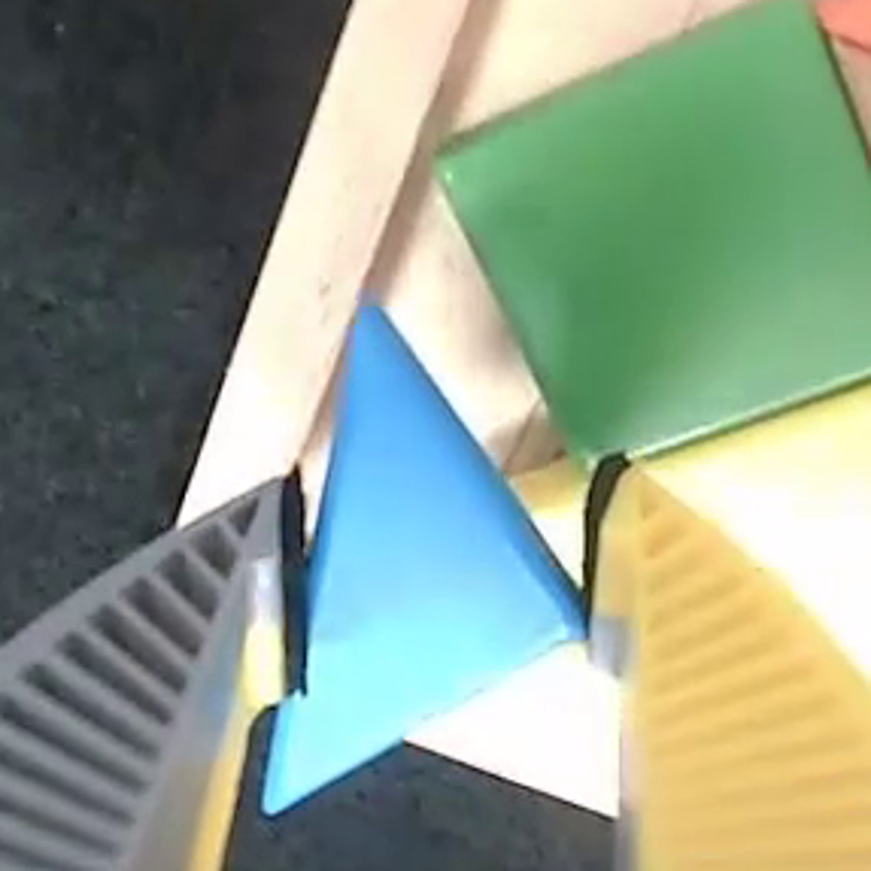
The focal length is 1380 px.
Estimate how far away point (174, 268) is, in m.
0.14
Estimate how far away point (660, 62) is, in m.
0.12
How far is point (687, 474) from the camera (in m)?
0.13
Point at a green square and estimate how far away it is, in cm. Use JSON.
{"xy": [678, 220], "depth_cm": 12.4}
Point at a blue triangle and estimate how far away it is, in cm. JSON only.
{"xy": [441, 596], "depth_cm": 11.3}
